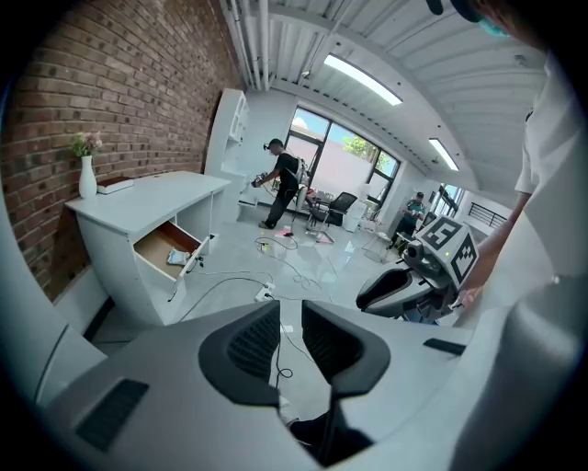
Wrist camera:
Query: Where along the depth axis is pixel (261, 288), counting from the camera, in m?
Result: Approximately 1.251 m
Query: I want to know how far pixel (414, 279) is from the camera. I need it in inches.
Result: Approximately 6.6 in
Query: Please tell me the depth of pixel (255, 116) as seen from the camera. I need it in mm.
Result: Approximately 2511 mm
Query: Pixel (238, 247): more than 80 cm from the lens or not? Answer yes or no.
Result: Yes
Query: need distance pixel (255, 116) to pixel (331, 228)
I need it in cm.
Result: Approximately 324.2 cm
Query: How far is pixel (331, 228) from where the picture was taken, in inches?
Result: Approximately 137.3 in
